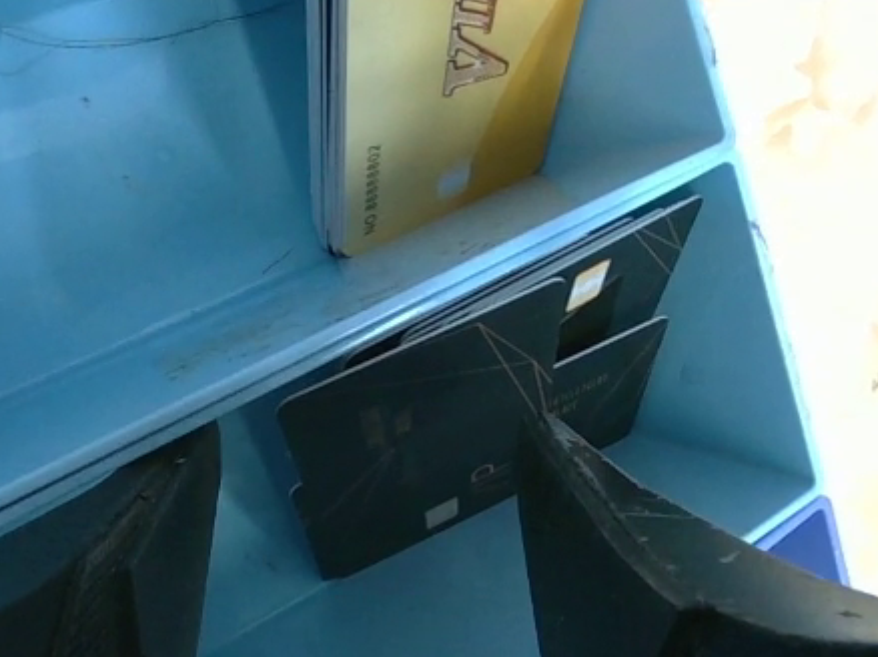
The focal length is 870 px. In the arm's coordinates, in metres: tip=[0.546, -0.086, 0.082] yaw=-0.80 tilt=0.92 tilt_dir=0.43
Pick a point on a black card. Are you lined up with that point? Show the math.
Black card: at (405, 427)
Where the gripper would land if lowered vertically: (336, 425)
Offset right in the picture ≈ 0.017 m
Offset up in the picture ≈ -0.003 m
Picture right, in the arm's axes = (cos(yaw), sin(yaw)) = (cos(-0.80), sin(-0.80)) = (0.697, -0.717)
Picture up, in the arm's axes = (-sin(yaw), cos(yaw)) = (0.717, 0.697)
Move = offset right × picture right + offset up × picture up = 0.017 × (0.697, -0.717) + (-0.003) × (0.717, 0.697) = (0.010, -0.014) m
Goal = tip + move = (0.546, -0.086) + (0.010, -0.014) = (0.556, -0.100) m
Distance to move = √(0.010² + (-0.014)²) = 0.017 m
Lined up (within 0.02 m)? 0.017 < 0.02, so yes
